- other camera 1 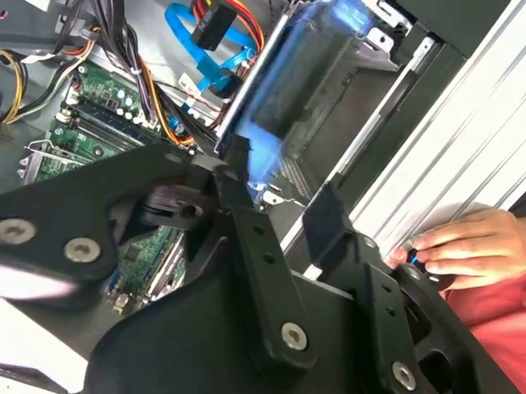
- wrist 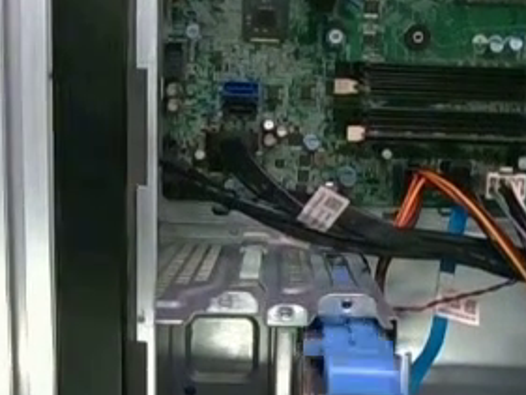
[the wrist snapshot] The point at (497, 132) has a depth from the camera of 13.6 in.
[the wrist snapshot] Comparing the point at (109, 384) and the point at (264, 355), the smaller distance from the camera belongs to the point at (109, 384).
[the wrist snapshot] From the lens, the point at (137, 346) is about 8.3 in away.
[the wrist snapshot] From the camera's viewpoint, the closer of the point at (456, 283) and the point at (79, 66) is the point at (79, 66).
